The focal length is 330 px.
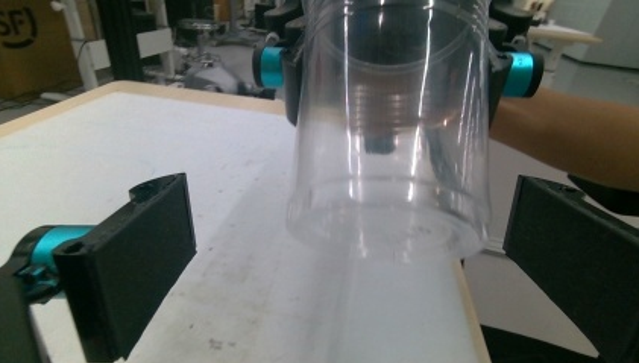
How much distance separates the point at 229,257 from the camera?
0.859 ft

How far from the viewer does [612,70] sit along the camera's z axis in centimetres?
418.4

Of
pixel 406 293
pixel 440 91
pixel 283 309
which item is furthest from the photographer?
pixel 406 293

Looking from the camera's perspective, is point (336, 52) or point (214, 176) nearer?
point (336, 52)

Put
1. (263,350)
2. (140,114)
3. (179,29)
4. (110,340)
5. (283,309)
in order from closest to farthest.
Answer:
(110,340), (263,350), (283,309), (140,114), (179,29)

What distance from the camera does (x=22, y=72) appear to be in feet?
6.466

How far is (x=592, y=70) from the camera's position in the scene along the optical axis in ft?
13.506

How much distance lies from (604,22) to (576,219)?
5262mm

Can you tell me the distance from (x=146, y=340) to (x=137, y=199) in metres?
0.166

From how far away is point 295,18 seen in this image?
0.160 metres

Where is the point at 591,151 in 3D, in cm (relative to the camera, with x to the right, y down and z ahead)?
(24.4, -2.7, 29.3)

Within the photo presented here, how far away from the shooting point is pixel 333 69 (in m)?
0.100

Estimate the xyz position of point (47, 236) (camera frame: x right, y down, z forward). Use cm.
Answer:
(-5.8, 1.2, 7.0)

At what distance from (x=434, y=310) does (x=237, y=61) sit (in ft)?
10.867

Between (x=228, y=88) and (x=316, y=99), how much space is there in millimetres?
1960

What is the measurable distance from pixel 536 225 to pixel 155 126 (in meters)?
0.468

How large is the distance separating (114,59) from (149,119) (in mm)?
969

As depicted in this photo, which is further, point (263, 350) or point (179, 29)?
point (179, 29)

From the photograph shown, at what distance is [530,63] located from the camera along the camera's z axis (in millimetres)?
138

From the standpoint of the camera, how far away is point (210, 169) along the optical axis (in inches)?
14.63

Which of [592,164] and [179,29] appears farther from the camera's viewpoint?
[179,29]

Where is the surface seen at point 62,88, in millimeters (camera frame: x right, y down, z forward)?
(-1735, -627, 2207)

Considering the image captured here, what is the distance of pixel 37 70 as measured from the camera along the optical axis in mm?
2036
